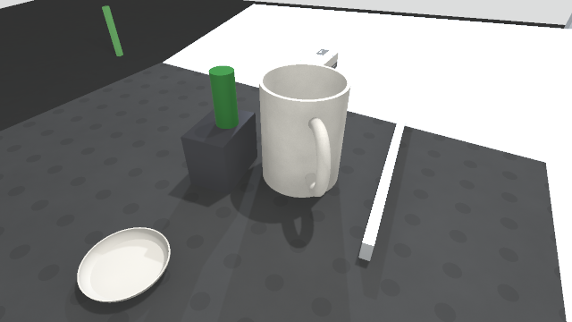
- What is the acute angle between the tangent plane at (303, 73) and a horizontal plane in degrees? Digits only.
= 90
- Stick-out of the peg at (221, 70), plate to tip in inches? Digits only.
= 2.0
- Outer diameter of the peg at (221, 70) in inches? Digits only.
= 0.8
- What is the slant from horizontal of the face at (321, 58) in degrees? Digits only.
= 1
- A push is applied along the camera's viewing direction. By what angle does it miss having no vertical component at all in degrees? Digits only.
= 38
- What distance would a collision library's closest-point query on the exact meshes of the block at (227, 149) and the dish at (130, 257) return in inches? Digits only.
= 2.5
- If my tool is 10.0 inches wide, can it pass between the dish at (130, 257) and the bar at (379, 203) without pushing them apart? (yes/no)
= No
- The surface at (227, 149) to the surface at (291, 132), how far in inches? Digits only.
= 2.3
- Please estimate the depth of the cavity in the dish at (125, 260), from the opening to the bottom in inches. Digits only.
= 0.3
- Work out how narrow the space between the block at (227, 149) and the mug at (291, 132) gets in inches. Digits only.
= 0.5
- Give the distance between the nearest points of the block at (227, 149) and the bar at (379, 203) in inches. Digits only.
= 4.9
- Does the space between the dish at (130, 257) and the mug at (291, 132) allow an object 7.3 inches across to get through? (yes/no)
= No
